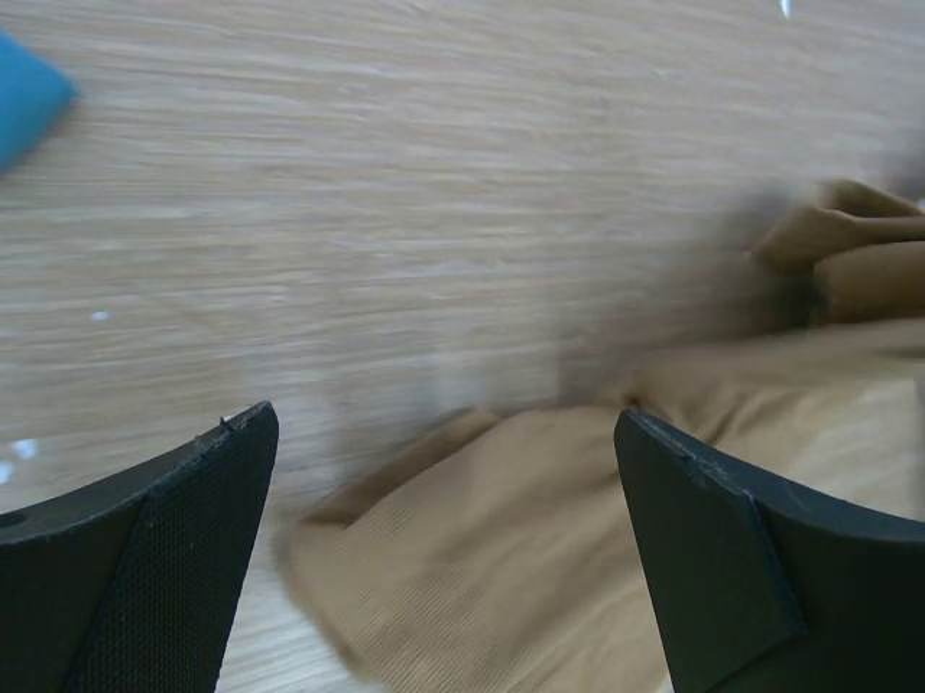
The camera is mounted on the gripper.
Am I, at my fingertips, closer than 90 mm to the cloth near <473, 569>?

nope

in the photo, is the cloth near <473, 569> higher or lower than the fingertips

lower

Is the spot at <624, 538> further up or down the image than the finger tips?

down

